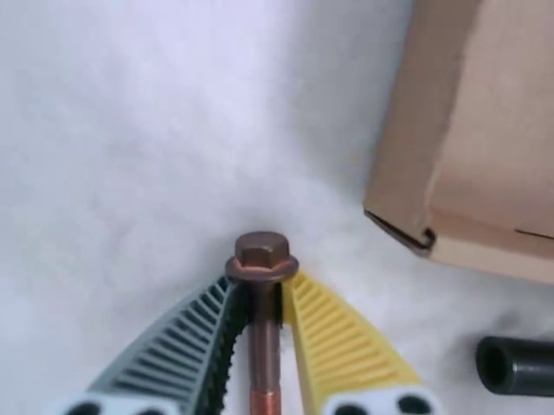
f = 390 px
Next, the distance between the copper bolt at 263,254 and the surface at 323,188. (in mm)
35 mm.

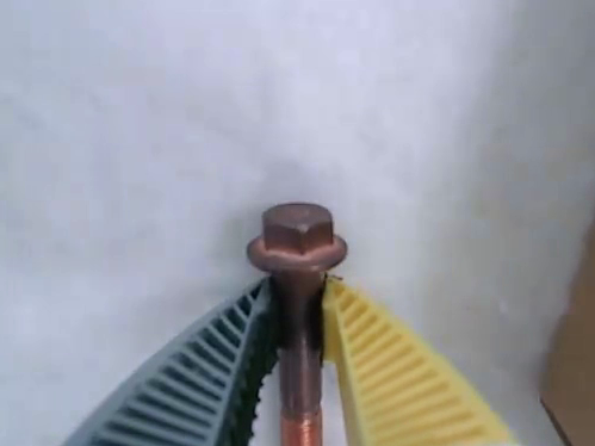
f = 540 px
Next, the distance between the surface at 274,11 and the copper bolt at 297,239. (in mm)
51 mm.

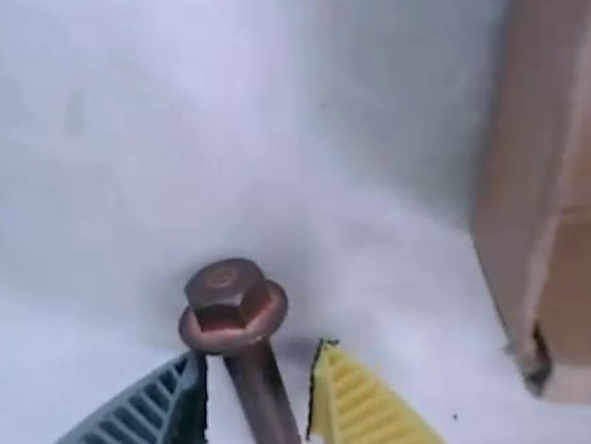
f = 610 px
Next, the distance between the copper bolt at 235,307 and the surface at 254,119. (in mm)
35 mm.

